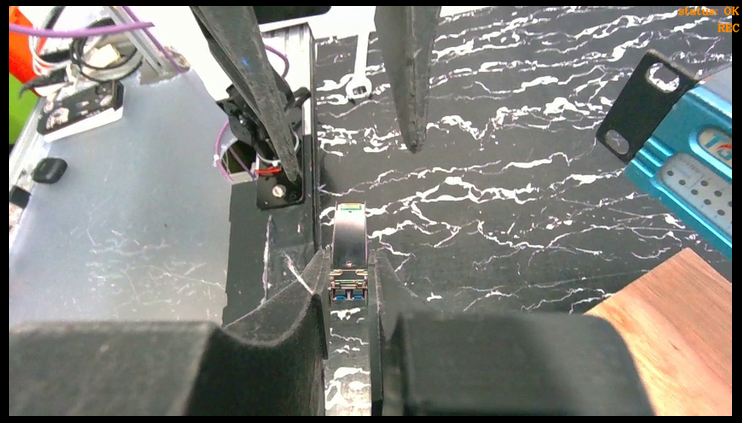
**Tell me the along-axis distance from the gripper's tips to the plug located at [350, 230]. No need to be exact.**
about 8mm

